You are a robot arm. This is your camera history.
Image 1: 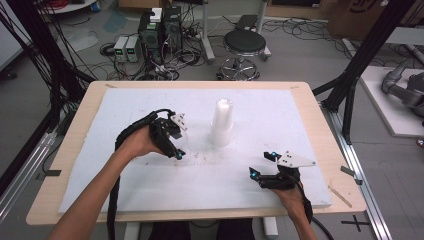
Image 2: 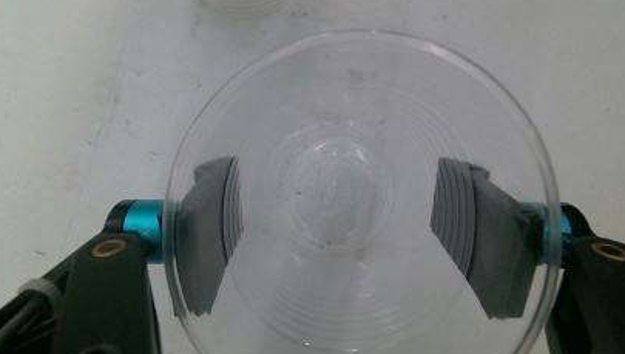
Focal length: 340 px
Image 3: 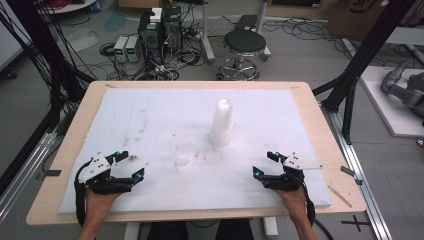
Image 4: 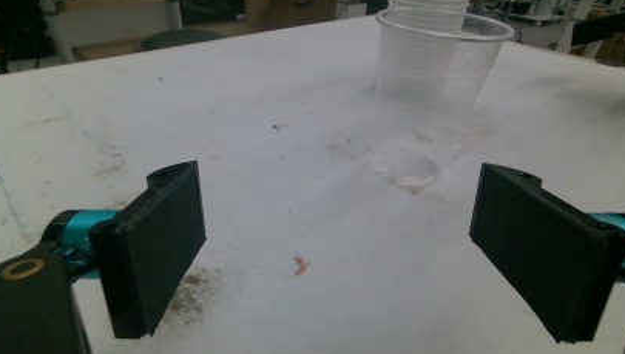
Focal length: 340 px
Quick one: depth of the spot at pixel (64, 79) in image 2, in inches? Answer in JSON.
{"value_in": 7}

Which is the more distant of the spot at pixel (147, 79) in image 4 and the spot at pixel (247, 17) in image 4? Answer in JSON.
{"value": "spot at pixel (247, 17) in image 4"}

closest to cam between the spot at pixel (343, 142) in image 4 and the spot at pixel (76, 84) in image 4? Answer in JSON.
{"value": "spot at pixel (343, 142) in image 4"}

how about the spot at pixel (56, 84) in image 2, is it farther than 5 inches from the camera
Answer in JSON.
{"value": true}

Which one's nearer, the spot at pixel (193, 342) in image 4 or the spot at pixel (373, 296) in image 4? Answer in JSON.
{"value": "spot at pixel (193, 342) in image 4"}

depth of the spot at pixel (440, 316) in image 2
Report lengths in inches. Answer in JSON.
{"value_in": 7}

